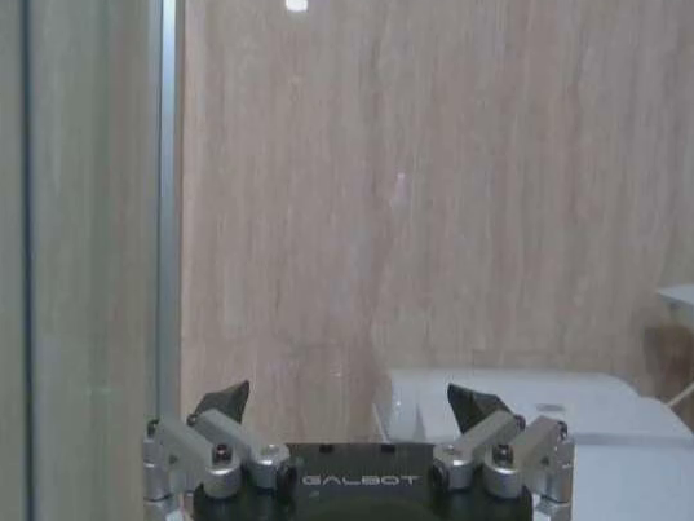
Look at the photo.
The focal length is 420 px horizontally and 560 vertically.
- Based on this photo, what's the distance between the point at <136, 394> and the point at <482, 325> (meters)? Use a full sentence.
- The direct distance between the point at <136, 394> and the point at <482, 325> works out to 0.645 meters.
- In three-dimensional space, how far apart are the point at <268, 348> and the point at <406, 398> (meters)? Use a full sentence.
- The distance separating the point at <268, 348> and the point at <406, 398> is roughly 0.285 meters.
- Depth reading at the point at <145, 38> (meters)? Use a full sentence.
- The estimated depth of the point at <145, 38> from the camera is 0.714 meters.
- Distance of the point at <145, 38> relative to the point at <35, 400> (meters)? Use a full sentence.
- The point at <35, 400> and the point at <145, 38> sit about 0.505 meters from each other.
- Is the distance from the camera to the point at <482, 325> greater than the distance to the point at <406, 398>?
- Yes
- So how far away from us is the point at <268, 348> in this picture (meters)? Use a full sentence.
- The image puts the point at <268, 348> at a depth of 0.785 meters.
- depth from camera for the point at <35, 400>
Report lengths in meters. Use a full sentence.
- The image puts the point at <35, 400> at a depth of 0.402 meters.
